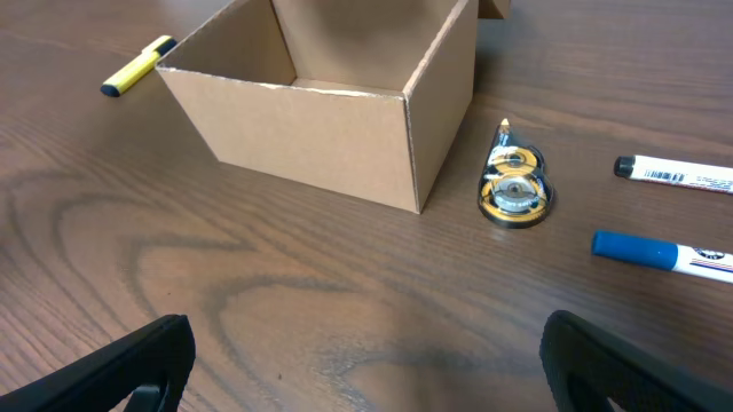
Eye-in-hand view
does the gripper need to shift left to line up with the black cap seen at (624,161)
no
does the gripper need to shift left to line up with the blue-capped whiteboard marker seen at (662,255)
no
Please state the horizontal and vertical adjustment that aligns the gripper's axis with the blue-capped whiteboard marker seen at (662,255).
right 16.2 cm / down 3.7 cm
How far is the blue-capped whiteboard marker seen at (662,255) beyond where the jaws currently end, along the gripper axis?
10.0 cm
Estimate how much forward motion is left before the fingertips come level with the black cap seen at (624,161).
16.1 cm
